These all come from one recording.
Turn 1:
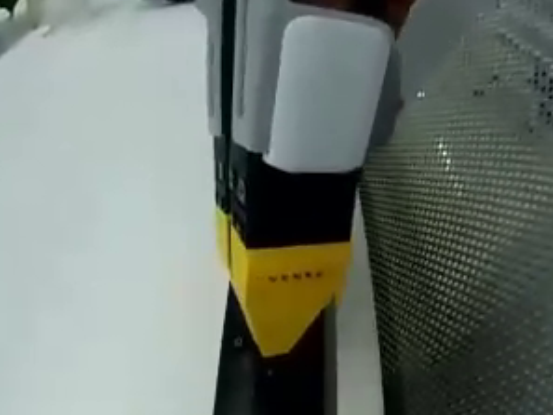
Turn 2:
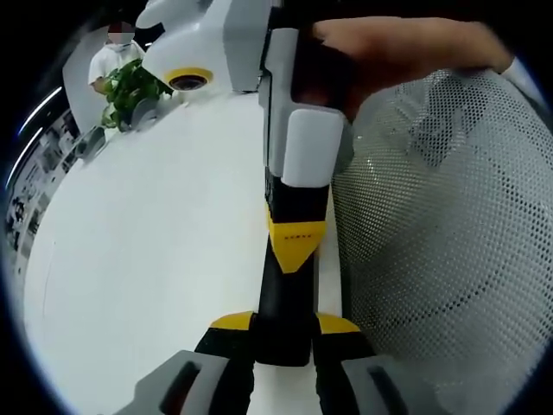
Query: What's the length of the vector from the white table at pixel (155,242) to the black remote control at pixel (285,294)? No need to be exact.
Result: ~149 millimeters
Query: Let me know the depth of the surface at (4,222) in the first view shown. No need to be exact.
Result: ~193 millimeters
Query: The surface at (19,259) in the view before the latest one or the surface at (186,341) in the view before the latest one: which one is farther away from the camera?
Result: The surface at (19,259) in the view before the latest one
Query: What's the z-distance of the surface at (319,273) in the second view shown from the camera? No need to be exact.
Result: ~140 millimeters
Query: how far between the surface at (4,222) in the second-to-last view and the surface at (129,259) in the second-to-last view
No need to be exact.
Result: ~95 millimeters
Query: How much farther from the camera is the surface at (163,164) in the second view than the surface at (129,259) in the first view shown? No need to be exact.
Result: 57 millimeters
